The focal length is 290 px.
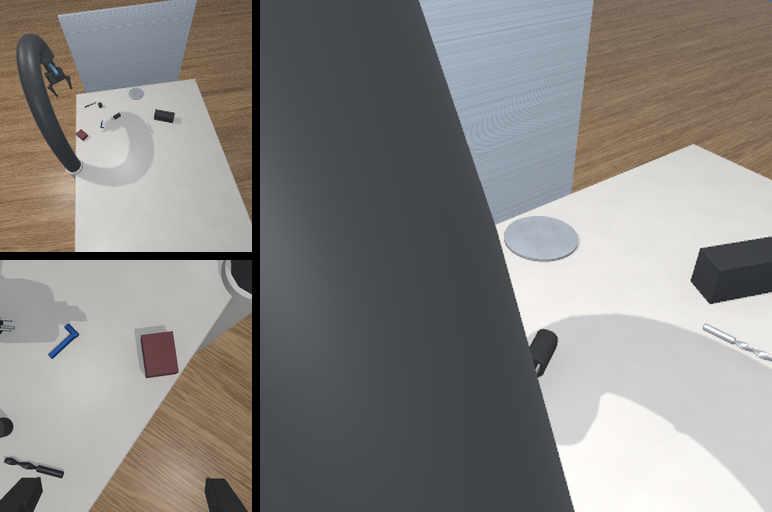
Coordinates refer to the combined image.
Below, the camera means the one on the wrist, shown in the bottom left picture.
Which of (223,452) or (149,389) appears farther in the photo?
(223,452)

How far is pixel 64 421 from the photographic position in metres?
0.39

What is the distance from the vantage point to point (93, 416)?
39.4 cm

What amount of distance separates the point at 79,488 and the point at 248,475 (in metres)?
0.83

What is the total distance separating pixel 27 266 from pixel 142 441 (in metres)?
0.75

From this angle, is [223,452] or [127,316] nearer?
[127,316]

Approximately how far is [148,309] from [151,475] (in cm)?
75.6

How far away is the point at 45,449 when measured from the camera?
0.39 meters

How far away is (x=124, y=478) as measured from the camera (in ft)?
3.36

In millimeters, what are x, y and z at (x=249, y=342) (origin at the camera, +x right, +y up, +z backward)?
(464, 164, -1052)

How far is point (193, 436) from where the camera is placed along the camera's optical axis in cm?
103.2

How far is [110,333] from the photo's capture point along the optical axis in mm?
401

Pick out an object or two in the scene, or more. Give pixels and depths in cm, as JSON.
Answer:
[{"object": "block", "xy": [159, 354], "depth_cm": 37.1}, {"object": "hex key", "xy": [65, 341], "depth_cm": 39.3}]

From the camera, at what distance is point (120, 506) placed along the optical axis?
1.02 metres

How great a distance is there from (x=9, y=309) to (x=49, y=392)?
0.410 feet

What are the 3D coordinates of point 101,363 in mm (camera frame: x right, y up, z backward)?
(-33, 30, -398)

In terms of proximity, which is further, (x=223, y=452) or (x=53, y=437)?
(x=223, y=452)

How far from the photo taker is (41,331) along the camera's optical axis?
402 millimetres
